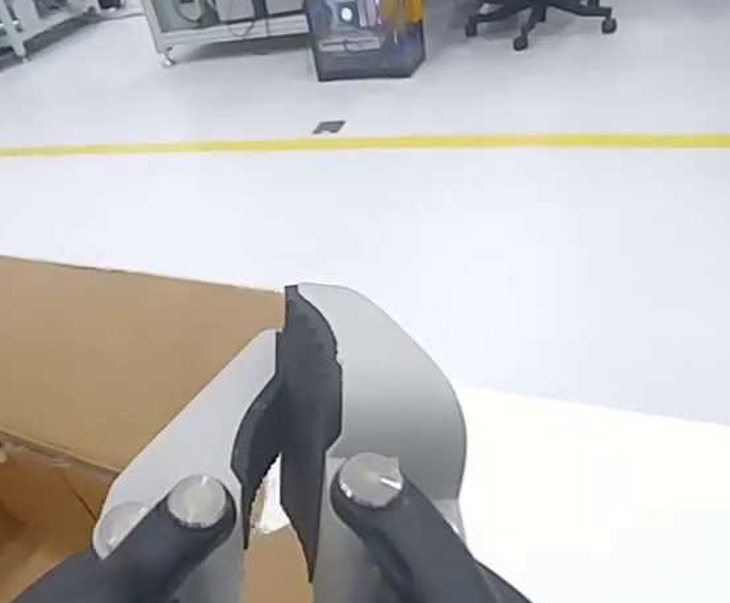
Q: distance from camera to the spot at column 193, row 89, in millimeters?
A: Approximately 3444 mm.
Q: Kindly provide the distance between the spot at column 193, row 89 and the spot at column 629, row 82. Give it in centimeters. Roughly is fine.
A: Approximately 219 cm.
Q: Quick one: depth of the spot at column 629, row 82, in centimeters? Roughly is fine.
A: Approximately 262 cm.
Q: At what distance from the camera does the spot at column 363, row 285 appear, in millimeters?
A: Approximately 1810 mm.
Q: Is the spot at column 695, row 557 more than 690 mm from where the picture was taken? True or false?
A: False.
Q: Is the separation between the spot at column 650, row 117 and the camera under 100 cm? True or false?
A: False.
